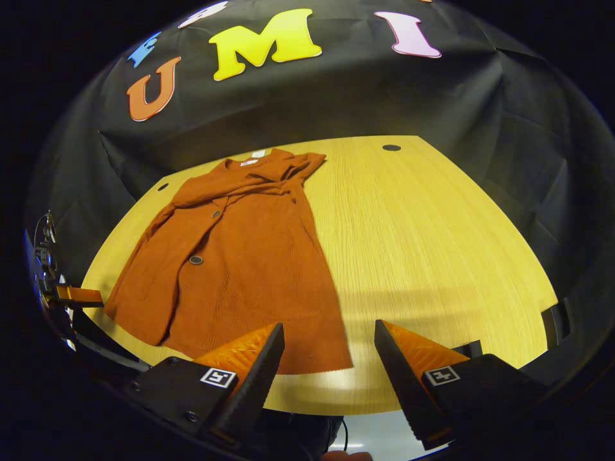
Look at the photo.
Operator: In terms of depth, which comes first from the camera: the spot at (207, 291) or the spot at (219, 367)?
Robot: The spot at (219, 367)
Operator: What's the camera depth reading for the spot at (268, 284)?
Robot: 243mm
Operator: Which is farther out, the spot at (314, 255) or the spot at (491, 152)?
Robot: The spot at (491, 152)
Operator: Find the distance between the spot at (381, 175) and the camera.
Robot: 399mm
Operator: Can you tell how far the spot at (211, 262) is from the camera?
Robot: 289mm
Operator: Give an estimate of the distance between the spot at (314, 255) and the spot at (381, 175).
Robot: 259mm
